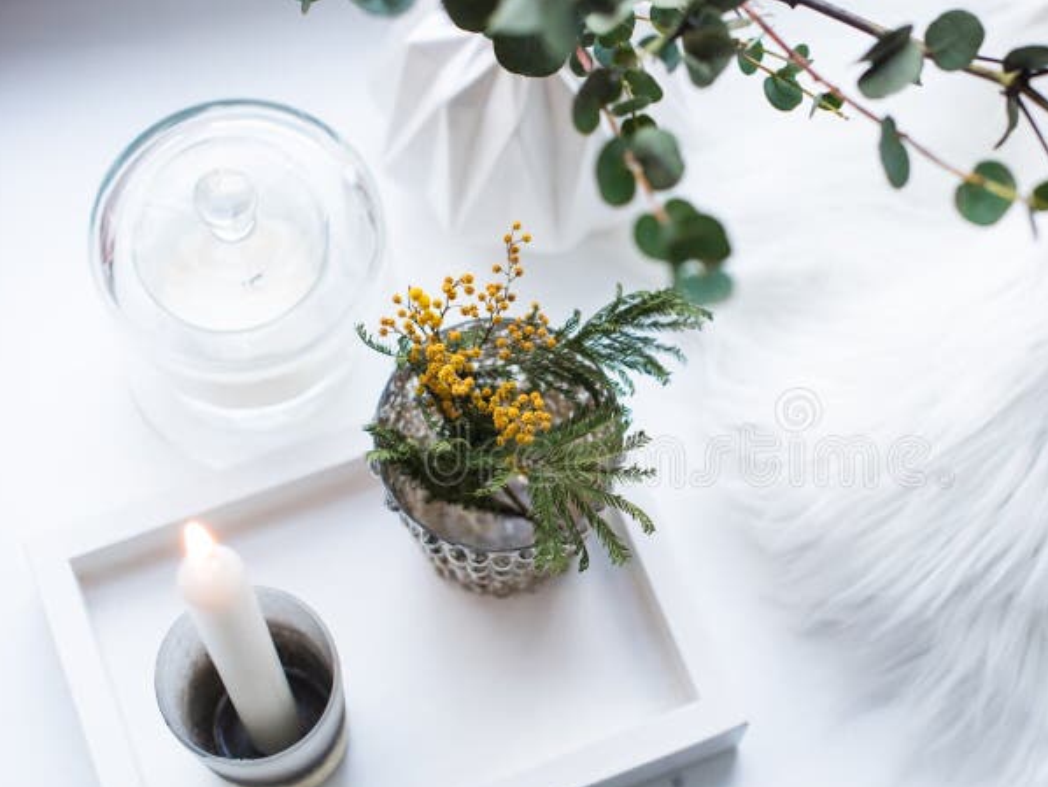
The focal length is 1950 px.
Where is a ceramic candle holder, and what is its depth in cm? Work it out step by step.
Location: (221, 721)
Edges: (158, 652), (346, 747)
Size in the image = √((346 − 158)² + (747 − 652)²) = 211 px
Actual size ≈ 8.3 cm
Depth = focal length × actual size / size in the image = 1950 × 8.3 / 211 = 76.7 cm
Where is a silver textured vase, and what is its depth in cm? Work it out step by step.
Location: (451, 524)
Edges: (377, 402), (514, 593)
Size in the image = √((514 − 377)² + (593 − 402)²) = 235 px
Actual size ≈ 9.6 cm
Depth = focal length × actual size / size in the image = 1950 × 9.6 / 235 = 79.7 cm
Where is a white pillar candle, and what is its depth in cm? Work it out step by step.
Location: (237, 638)
Edges: (188, 523), (283, 747)
Size in the image = √((283 − 188)² + (747 − 523)²) = 243 px
Actual size ≈ 8.9 cm
Depth = focal length × actual size / size in the image = 1950 × 8.9 / 243 = 71.4 cm
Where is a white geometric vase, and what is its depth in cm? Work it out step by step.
Location: (488, 137)
Edges: (391, 49), (591, 232)
Size in the image = √((591 − 391)² + (232 − 49)²) = 271 px
Actual size ≈ 11.9 cm
Depth = focal length × actual size / size in the image = 1950 × 11.9 / 271 = 85.6 cm
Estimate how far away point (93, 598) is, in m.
0.825
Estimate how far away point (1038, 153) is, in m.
0.865
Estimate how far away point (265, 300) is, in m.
0.825
